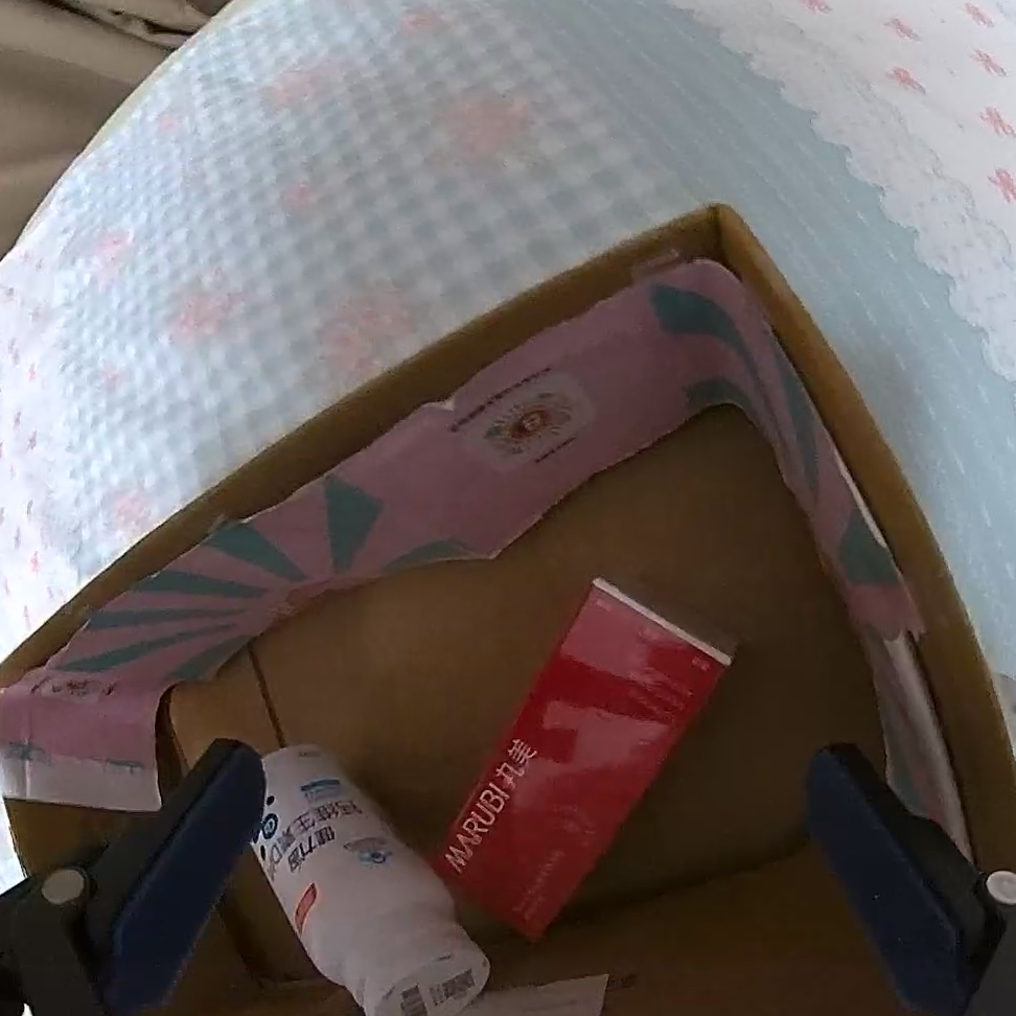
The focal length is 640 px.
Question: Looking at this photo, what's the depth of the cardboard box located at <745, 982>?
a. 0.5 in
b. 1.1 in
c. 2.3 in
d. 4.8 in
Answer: d. 4.8 in

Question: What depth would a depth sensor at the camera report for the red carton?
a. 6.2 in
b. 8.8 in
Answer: a. 6.2 in

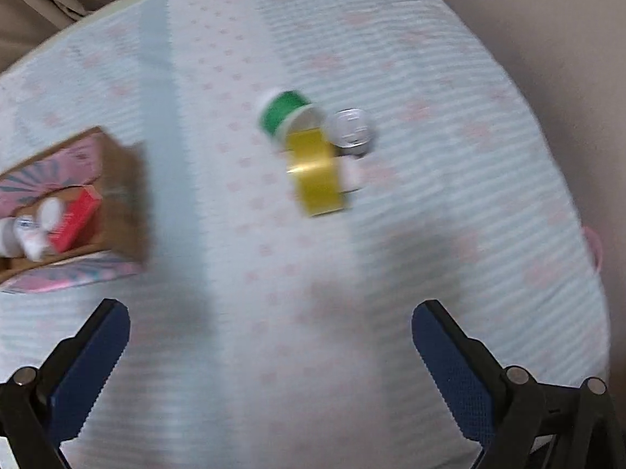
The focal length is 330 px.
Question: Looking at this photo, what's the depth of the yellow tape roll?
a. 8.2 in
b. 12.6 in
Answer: b. 12.6 in

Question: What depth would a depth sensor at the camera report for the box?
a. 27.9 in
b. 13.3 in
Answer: b. 13.3 in

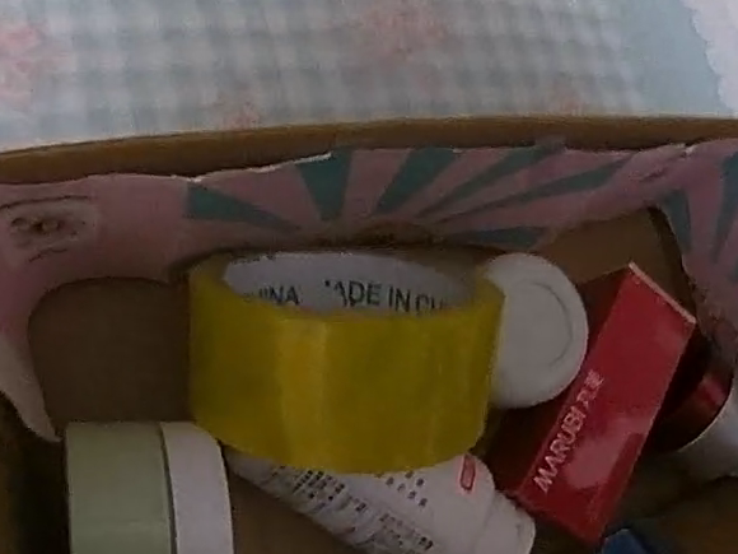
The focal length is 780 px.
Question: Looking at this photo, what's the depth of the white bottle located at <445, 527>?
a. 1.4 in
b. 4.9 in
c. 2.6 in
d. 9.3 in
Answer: d. 9.3 in

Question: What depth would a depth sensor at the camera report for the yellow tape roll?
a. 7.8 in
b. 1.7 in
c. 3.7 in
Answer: a. 7.8 in

